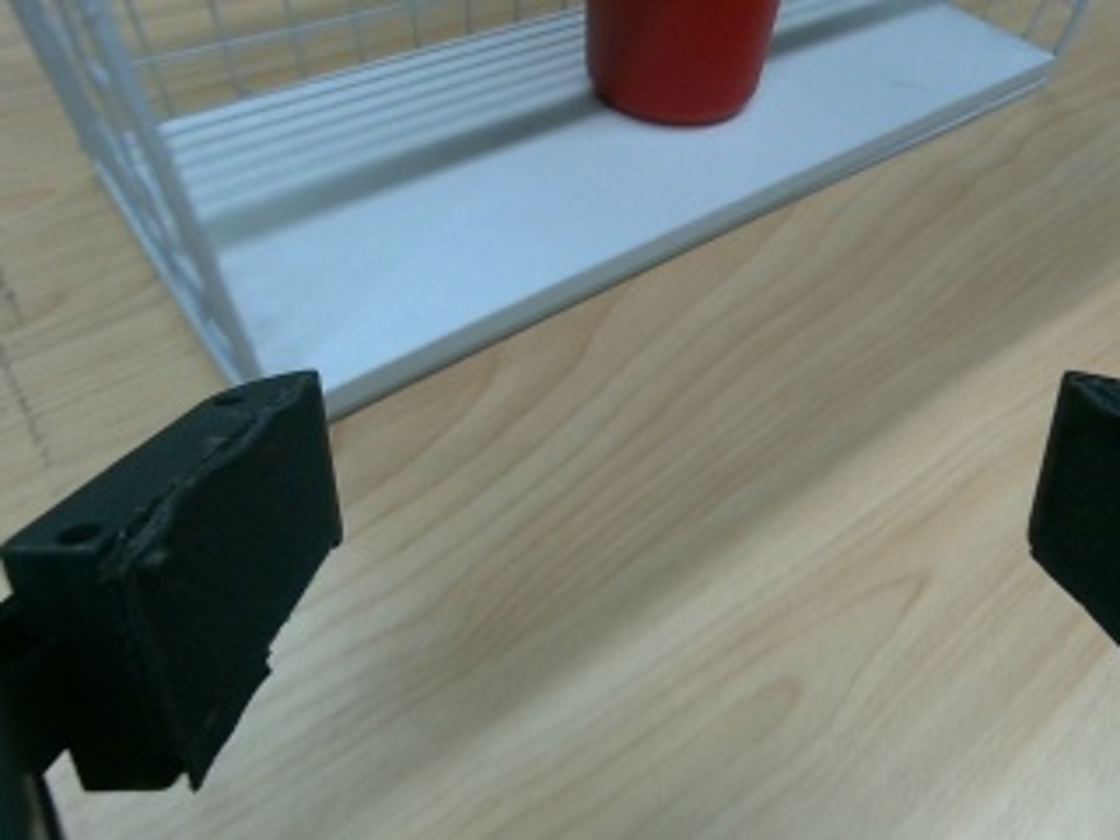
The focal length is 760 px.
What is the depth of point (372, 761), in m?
0.164
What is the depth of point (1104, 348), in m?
0.268
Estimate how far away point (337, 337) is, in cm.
22.2
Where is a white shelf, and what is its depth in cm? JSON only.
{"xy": [467, 229], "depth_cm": 25.4}
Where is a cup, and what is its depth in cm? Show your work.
Position in the image: (684, 57)
Endpoints: (589, 64), (761, 64)
Apparent size = 761 - 589 = 172 px
Real size: about 6.6 cm
Depth = focal length * real size / apparent size = 760 * 6.6 / 172 = 29.2 cm
